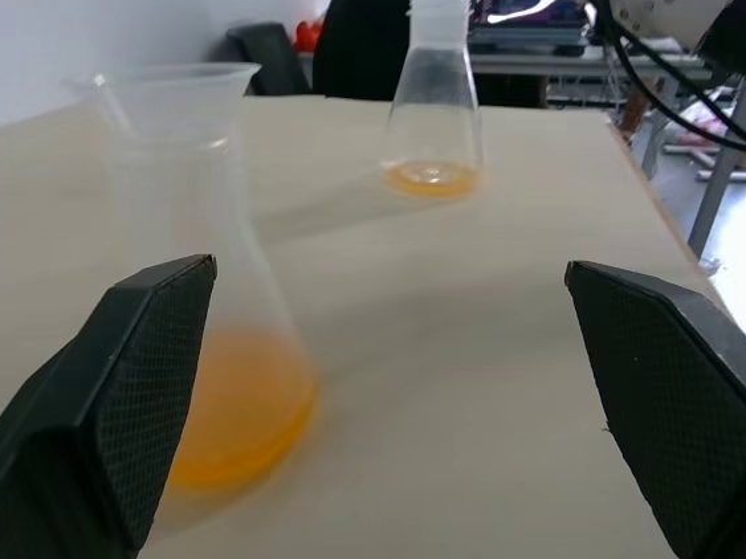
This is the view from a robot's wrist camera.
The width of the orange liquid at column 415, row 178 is 2.9 centimetres.
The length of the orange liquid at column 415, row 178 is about 7.9 centimetres.
